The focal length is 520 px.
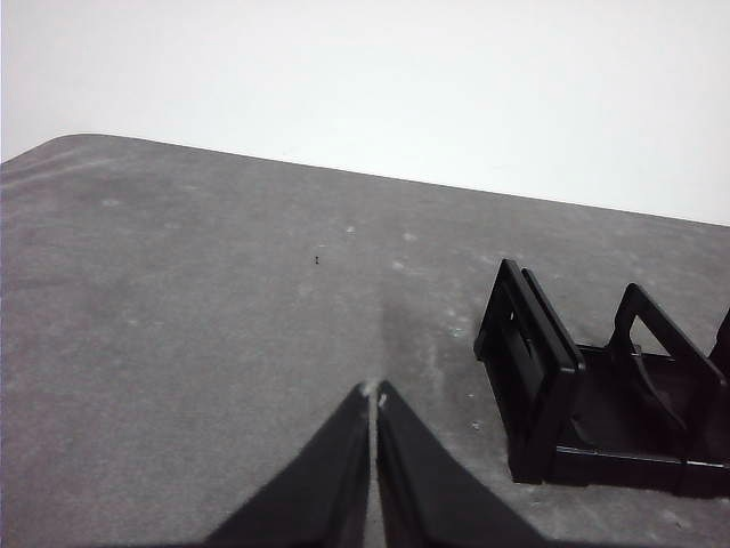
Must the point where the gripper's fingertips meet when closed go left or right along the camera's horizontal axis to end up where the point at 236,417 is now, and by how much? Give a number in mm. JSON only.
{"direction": "left", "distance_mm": 79}

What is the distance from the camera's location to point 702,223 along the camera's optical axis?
758 mm

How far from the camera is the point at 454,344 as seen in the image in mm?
391

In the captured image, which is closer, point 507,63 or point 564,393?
point 564,393

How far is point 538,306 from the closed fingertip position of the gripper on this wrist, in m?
0.199

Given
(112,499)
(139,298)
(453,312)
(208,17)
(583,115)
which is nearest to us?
(112,499)

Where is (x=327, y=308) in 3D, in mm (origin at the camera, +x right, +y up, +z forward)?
(-36, -27, 408)

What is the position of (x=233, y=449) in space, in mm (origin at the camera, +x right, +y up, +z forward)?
(-74, -92, 275)

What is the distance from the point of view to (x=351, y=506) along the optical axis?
0.300 ft

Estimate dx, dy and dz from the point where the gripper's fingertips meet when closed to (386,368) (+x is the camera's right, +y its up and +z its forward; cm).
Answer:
(0.8, -3.4, 23.0)

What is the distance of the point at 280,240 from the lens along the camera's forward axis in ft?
1.644

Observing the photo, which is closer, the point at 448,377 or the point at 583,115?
the point at 448,377

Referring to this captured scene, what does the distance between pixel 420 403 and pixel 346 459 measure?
0.247m

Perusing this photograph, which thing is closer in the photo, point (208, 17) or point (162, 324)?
point (162, 324)

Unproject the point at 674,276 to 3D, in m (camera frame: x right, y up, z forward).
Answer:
(0.330, -0.002, 0.572)

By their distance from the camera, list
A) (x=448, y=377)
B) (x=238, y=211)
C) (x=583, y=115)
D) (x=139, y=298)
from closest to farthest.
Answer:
(x=448, y=377)
(x=139, y=298)
(x=238, y=211)
(x=583, y=115)

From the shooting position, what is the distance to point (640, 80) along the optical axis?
26.50 inches

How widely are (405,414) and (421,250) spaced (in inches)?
17.08

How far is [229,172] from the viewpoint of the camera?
64.7cm

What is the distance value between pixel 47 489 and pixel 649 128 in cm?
75.8

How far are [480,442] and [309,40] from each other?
545mm

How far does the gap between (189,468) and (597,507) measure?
213 millimetres

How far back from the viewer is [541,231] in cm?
63.2

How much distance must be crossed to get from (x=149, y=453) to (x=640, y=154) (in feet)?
2.330

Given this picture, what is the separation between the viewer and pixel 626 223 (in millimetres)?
707

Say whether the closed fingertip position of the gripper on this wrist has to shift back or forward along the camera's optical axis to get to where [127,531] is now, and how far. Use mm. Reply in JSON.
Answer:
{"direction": "forward", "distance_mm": 104}

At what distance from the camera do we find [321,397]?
1.044 feet
